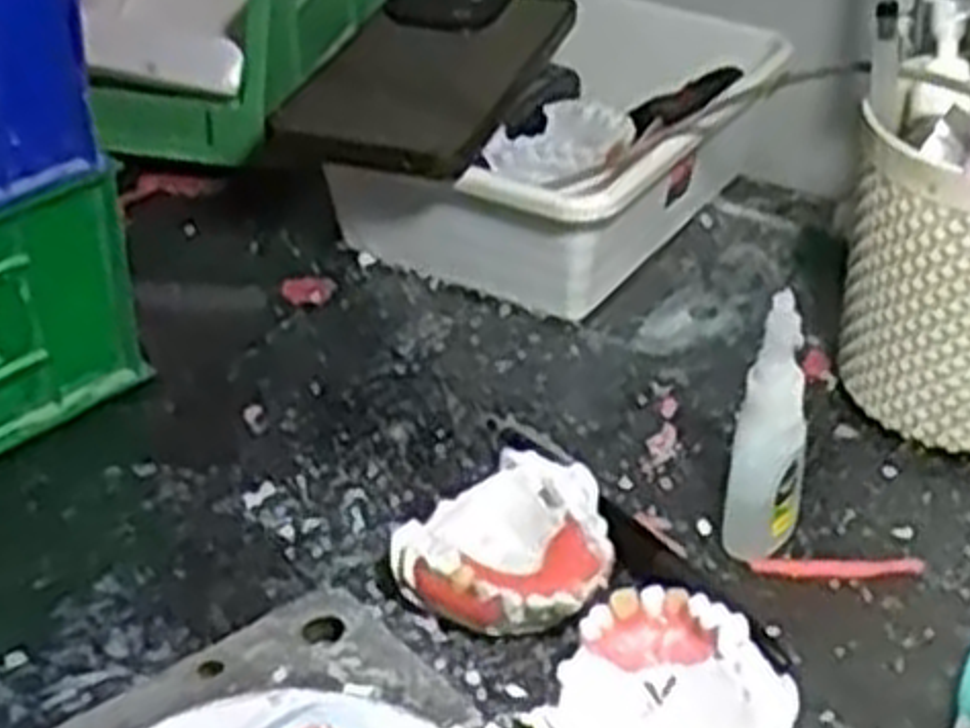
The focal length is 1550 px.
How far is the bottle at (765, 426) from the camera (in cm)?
47.3
